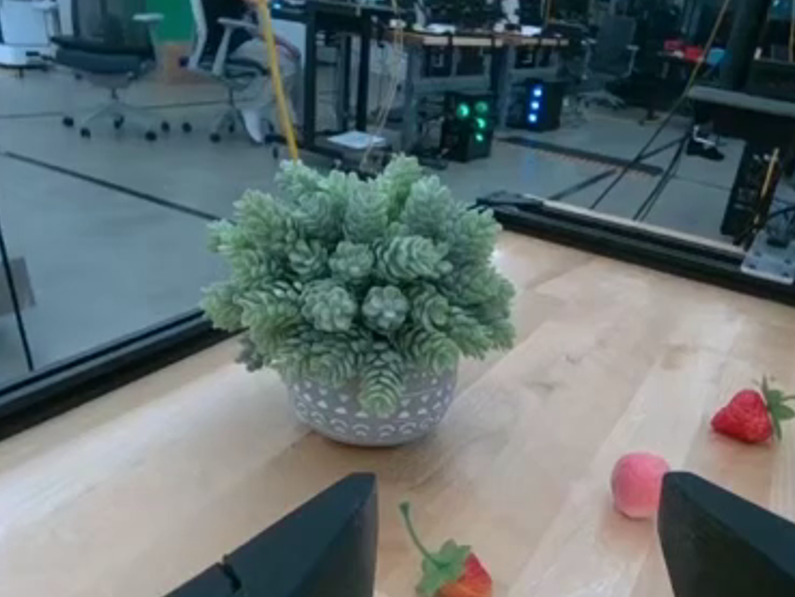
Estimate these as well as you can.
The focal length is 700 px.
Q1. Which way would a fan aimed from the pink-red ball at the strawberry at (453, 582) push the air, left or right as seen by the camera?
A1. Left.

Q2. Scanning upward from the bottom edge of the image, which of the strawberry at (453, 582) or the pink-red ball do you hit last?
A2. The pink-red ball.

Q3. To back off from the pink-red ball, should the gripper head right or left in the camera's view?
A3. Left.

